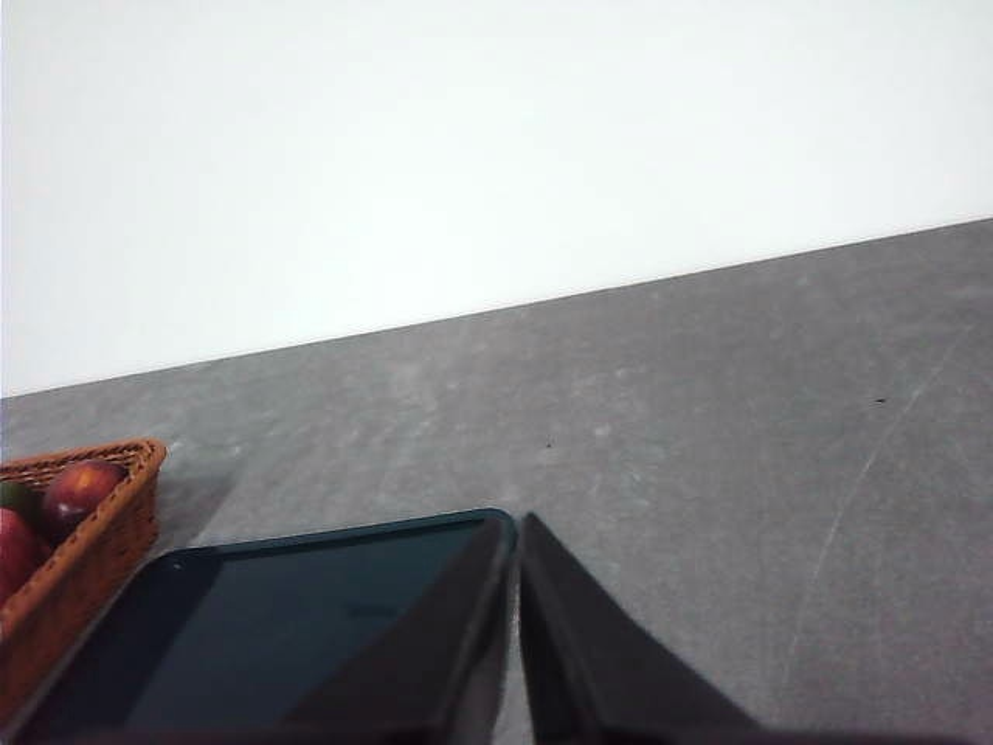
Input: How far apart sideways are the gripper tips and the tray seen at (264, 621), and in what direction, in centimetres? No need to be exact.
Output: 15 centimetres to the left to line up with the tray seen at (264, 621).
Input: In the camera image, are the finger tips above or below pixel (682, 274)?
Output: The finger tips appear below pixel (682, 274) in the camera image.
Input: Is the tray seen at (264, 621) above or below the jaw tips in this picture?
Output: The tray seen at (264, 621) appears below the jaw tips in the picture.
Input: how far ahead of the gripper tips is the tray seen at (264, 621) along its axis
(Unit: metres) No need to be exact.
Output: Approx. 0.23 metres.
